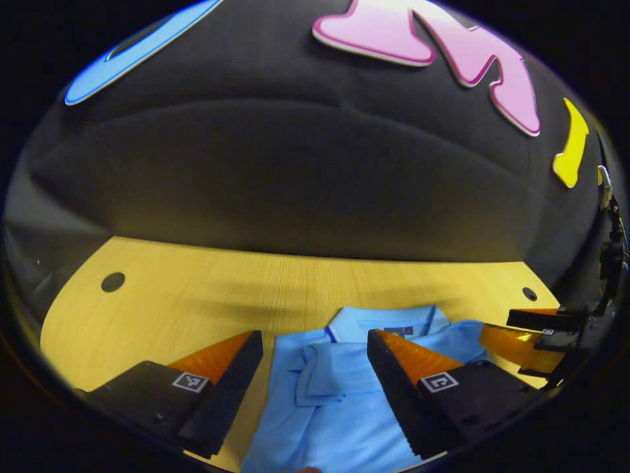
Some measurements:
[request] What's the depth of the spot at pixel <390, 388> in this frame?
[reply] Looks like 79 millimetres.
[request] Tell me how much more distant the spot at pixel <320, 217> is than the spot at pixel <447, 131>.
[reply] It's 94 millimetres farther away.
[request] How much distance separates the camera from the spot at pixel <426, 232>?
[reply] About 268 millimetres from the camera.
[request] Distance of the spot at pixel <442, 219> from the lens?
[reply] Roughly 248 millimetres from the viewpoint.
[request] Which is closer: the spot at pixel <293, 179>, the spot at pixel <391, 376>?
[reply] That's the spot at pixel <391, 376>.
